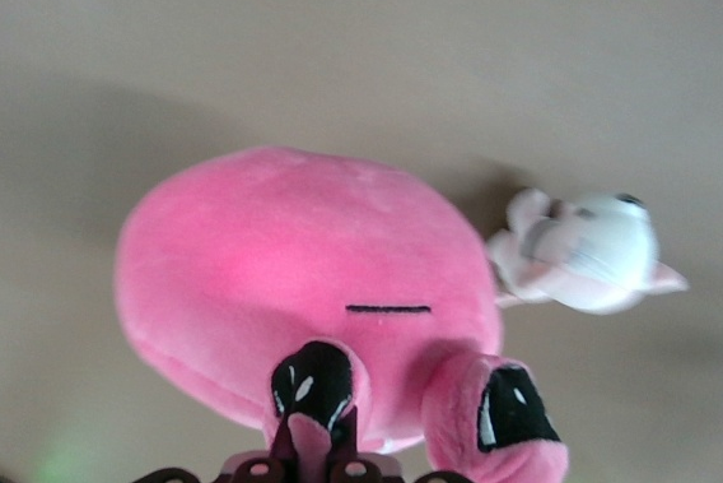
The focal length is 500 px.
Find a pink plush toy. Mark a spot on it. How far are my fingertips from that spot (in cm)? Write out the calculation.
Where the fingertips would meet: at (319, 450), depth ≈ 16.4 cm
Pink plush toy: at (304, 287), depth ≈ 19.1 cm
Forward = object depth - fingertip depth = 19.1 - 16.4 = 2.7 cm
Right of the fingertips ≈ -0.7 cm
Down from the fingertips ≈ -5.3 cm
Straight-line distance = sqrt(forward^2 + right^2 + down^2) = sqrt(2.7^2 + (-0.7)^2 + (-5.3)^2) = 6.0 cm
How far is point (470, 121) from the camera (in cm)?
52.2
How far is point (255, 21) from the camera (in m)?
0.453
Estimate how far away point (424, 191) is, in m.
0.241
